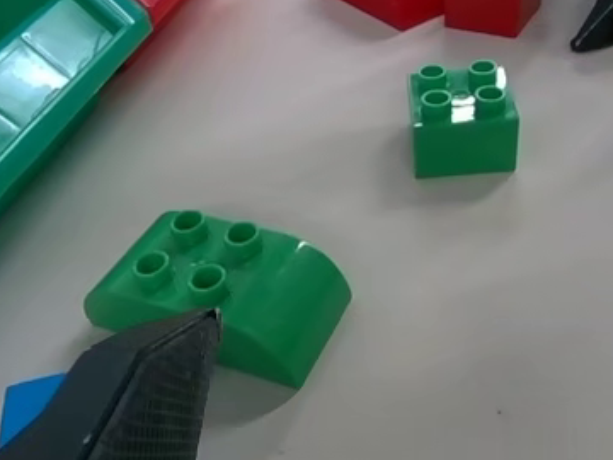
<question>Which sits further from the lens, the green brick at (465, 120) or the small blue block at (28, 397)?
a: the green brick
b: the small blue block</question>
<answer>a</answer>
<question>Using depth, how far is the small blue block at (28, 397) from the green brick at (465, 120)?
a: 91 mm
b: 63 mm
c: 131 mm</question>
<answer>c</answer>
<question>For my lab report, what is the width of the green brick at (465, 120)?
a: 257 mm
b: 62 mm
c: 31 mm
d: 127 mm</question>
<answer>c</answer>
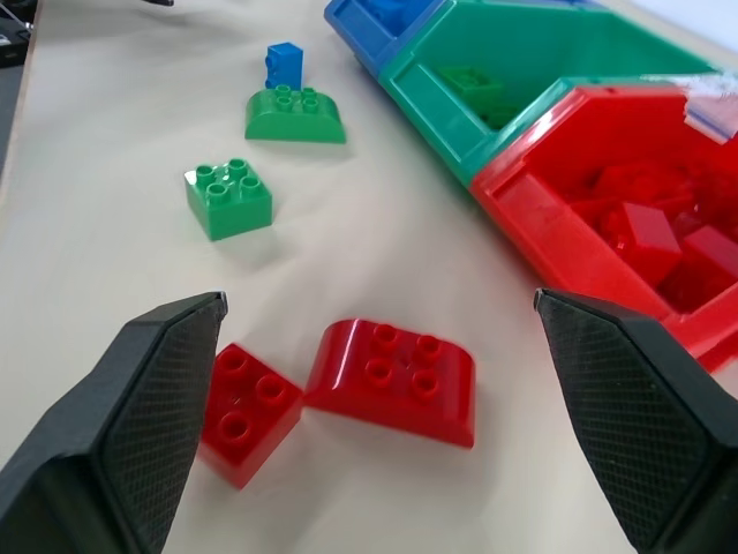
<question>Which sits further from the lens, the green brick at (228, 199) or the blue block at (283, 60)?
a: the blue block
b: the green brick</question>
<answer>a</answer>
<question>Using depth, how far is the green brick at (228, 199) from the blue block at (283, 60)?
a: 141 mm
b: 82 mm</question>
<answer>a</answer>
